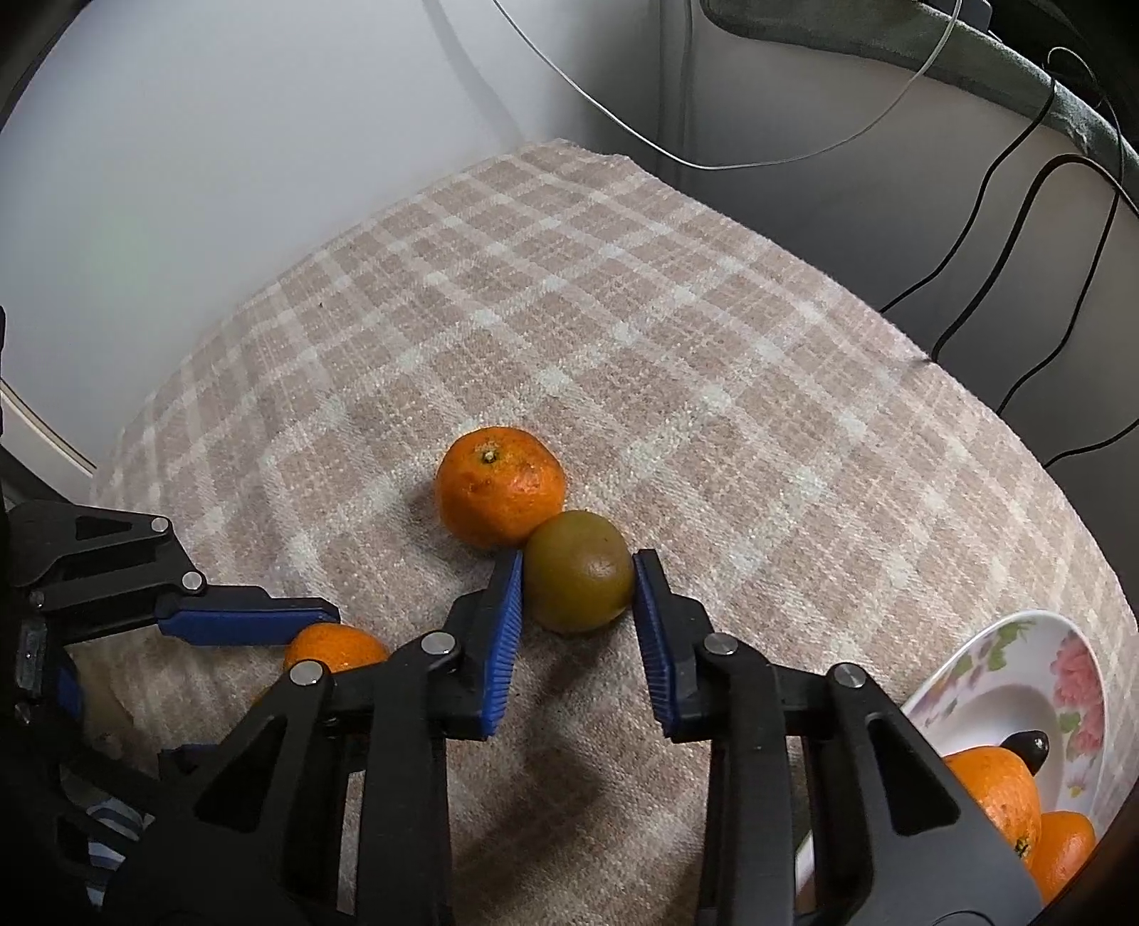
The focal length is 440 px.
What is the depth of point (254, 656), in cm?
11.5
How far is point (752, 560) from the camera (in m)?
0.130
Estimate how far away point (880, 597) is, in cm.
11.8
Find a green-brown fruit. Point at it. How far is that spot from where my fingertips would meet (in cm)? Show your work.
Where the fingertips would meet: at (576, 571), depth: about 12.9 cm
Green-brown fruit: at (575, 560), depth: about 10.8 cm
Forward = object depth - fingertip depth = 10.8 - 12.9 = -2.1 cm
Right of the fingertips: about -0.1 cm
Down from the fingertips: about -0.9 cm
Straight-line distance = sqrt(forward^2 + right^2 + down^2) = sqrt((-2.1)^2 + (-0.1)^2 + (-0.9)^2) = 2.3 cm
